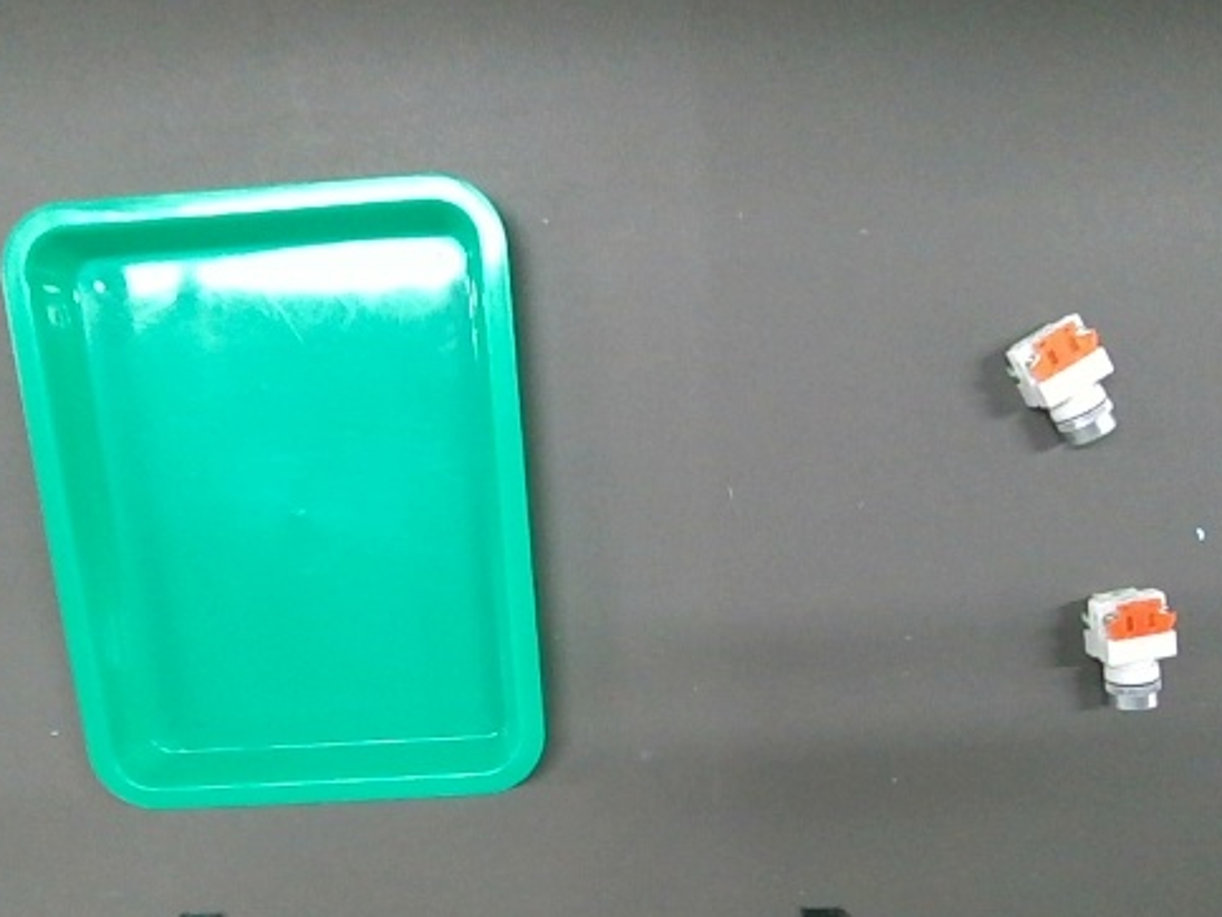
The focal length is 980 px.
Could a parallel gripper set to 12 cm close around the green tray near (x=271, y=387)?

No.

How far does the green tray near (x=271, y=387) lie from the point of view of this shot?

540 mm.

